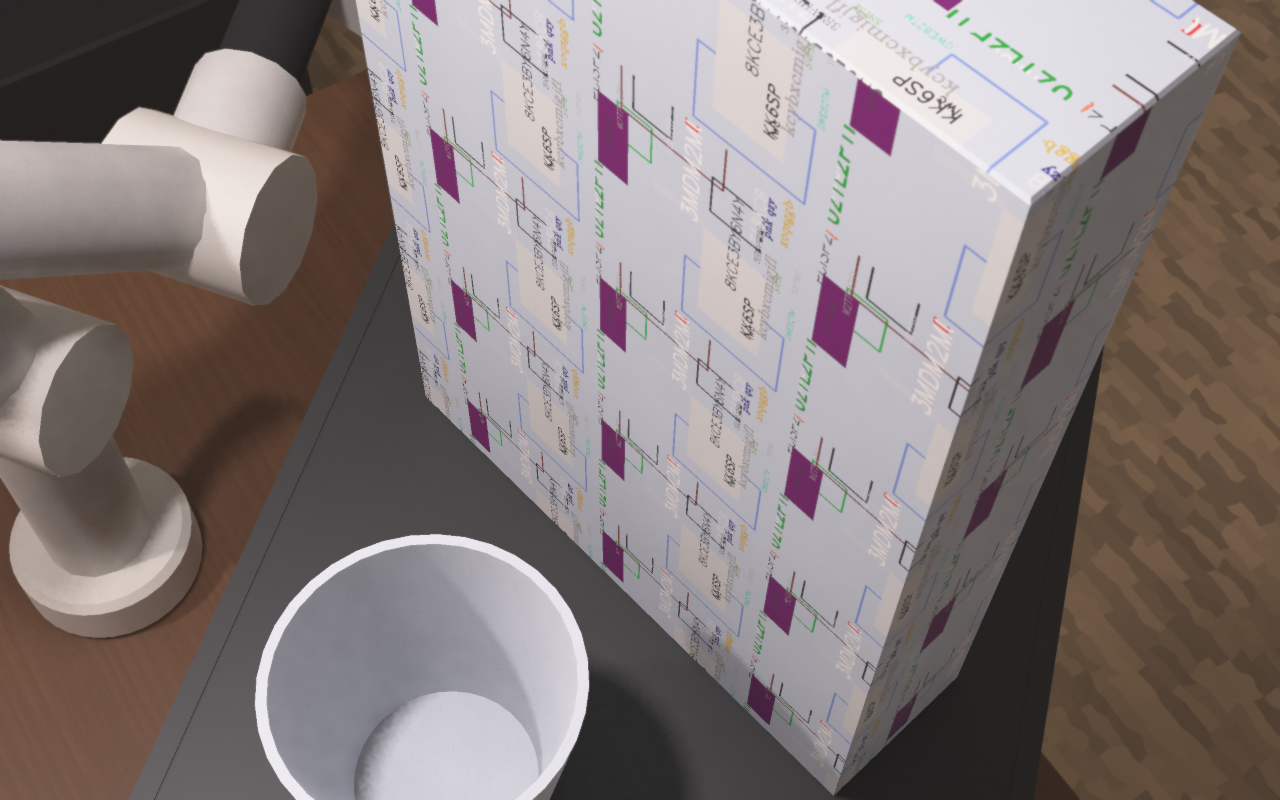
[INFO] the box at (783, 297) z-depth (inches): 14
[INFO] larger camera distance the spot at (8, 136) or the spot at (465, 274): spot at (8, 136)
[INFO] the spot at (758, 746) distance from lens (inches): 21
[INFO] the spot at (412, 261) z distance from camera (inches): 20
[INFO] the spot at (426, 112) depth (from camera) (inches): 17
